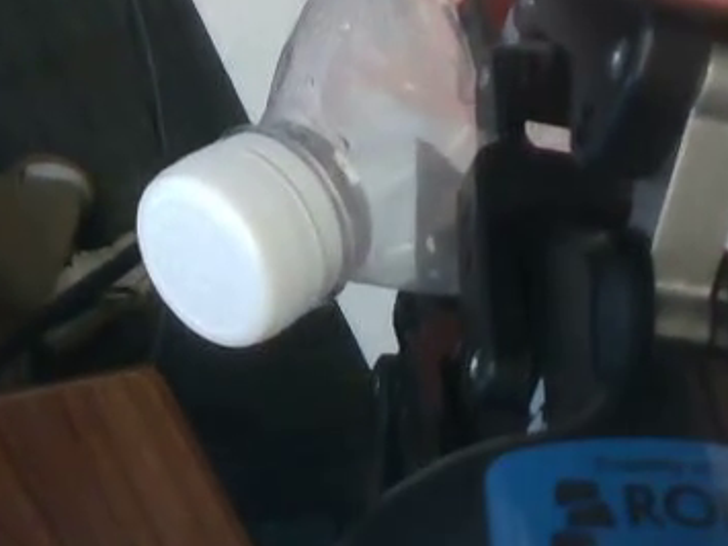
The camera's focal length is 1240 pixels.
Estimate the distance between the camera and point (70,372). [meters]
1.77
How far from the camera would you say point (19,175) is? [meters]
1.87
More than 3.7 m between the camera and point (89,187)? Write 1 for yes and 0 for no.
0
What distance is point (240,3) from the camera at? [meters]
0.60
